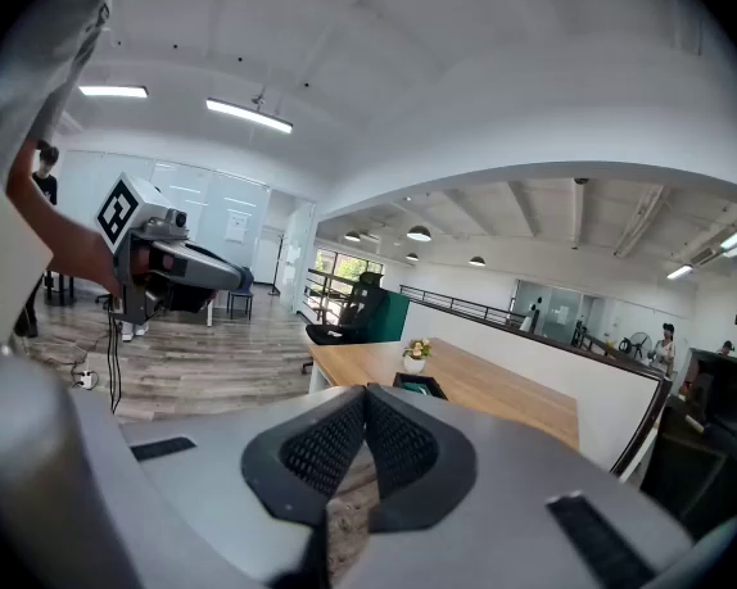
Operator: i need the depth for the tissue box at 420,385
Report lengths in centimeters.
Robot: Approx. 55.4 centimeters.
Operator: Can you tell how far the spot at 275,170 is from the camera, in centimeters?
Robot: Approx. 306.7 centimeters.
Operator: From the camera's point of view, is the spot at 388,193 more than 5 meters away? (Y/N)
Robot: N.
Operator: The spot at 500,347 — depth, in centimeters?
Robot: Approx. 107.6 centimeters.
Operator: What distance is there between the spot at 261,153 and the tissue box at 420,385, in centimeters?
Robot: Approx. 422.4 centimeters.
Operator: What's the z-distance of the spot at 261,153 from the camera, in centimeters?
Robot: Approx. 280.8 centimeters.
